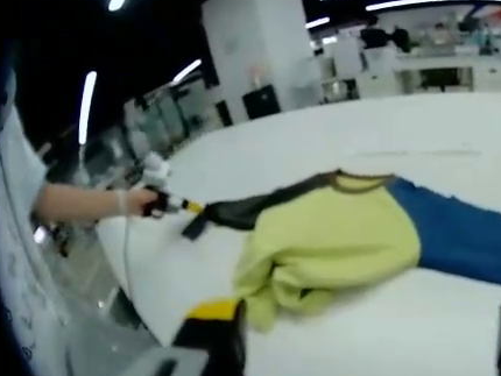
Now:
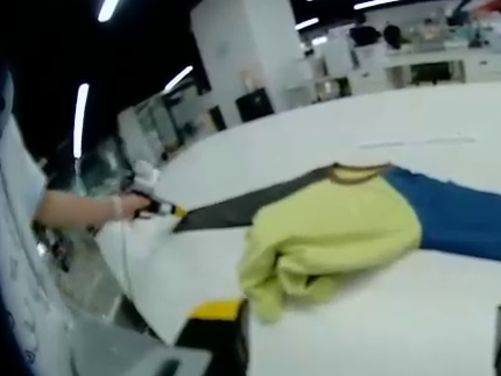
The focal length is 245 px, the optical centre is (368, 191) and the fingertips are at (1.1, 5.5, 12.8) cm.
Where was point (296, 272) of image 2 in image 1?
[290, 285]
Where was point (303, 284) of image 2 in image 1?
[297, 297]
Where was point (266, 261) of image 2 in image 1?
[261, 270]
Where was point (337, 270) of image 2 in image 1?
[332, 285]
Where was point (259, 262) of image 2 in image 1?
[254, 272]
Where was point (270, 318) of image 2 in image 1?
[264, 327]
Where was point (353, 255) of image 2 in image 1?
[350, 270]
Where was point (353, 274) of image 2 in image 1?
[349, 289]
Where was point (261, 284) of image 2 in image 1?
[255, 293]
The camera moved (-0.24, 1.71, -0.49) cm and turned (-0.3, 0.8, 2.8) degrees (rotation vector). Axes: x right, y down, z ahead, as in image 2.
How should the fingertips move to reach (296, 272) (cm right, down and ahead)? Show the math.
In image 1: (290, 285)
Lens distortion: too large to triangulate
Estimated depth ~ 26.2 cm
Right of the camera ~ -8.3 cm
Down from the camera ~ 9.3 cm
Offset = (right, down, depth) - fingertips = (-8.3, 9.3, 26.2) - (1.1, 5.5, 12.8) = (-9.4, 3.8, 13.4) cm
Between the fingers? no
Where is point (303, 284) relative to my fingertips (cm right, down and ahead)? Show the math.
In image 1: (297, 297)
Lens distortion: too large to triangulate
Estimated depth ~ 26.6 cm
Right of the camera ~ -7.6 cm
Down from the camera ~ 10.9 cm
Offset = (right, down, depth) - fingertips = (-7.6, 10.9, 26.6) - (1.1, 5.5, 12.8) = (-8.7, 5.4, 13.8) cm
Between the fingers? no
